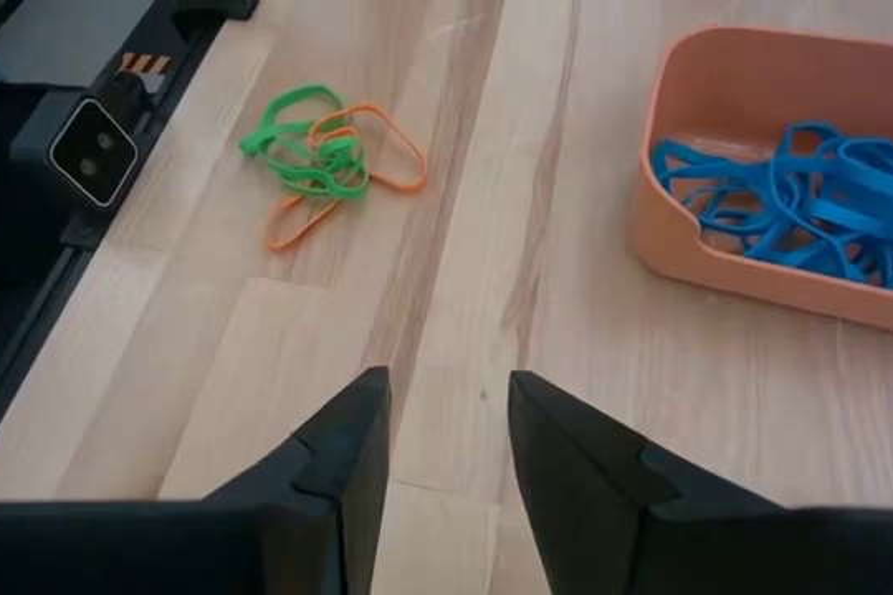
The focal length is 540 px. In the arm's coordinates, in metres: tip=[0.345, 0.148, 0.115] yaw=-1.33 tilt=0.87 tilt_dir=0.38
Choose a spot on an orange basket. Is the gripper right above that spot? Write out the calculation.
Orange basket: at (751, 81)
Going straight down, the gripper lands at: (476, 490)
Offset right in the picture ≈ 0.134 m
Offset up in the picture ≈ 0.165 m
Picture right, in the arm's axes = (cos(yaw), sin(yaw)) = (cos(-1.33), sin(-1.33)) = (0.238, -0.971)
Picture up, in the arm's axes = (-sin(yaw), cos(yaw)) = (0.971, 0.238)
Move = offset right × picture right + offset up × picture up = 0.134 × (0.238, -0.971) + 0.165 × (0.971, 0.238) = (0.192, -0.091) m
Goal = tip + move = (0.345, 0.148) + (0.192, -0.091) = (0.537, 0.057) m
Length of the move = √(0.192² + (-0.091)²) = 0.212 m
Lined up (within 0.02 m)? 0.212 ≥ 0.02, so no
